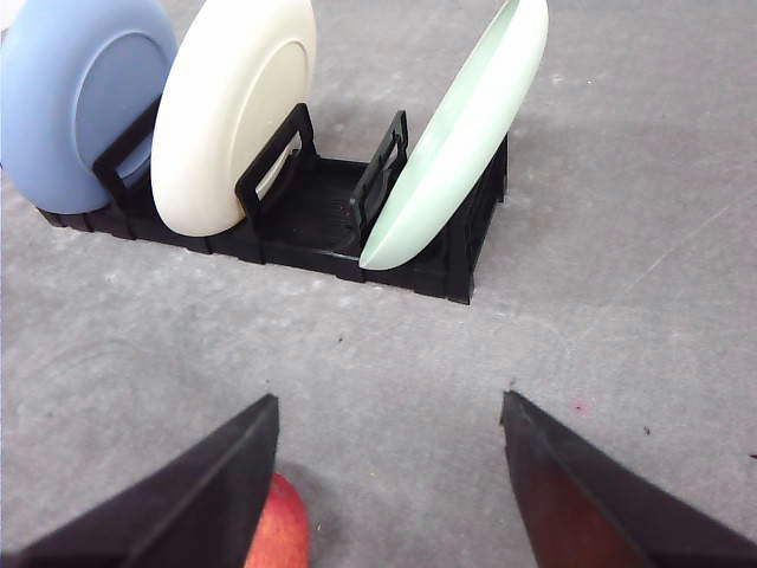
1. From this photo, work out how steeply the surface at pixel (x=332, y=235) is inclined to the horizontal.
about 1 deg
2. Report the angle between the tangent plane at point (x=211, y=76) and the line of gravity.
about 6 deg
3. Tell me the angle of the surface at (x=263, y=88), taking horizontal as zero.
about 69 deg
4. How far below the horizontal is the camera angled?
about 50 deg
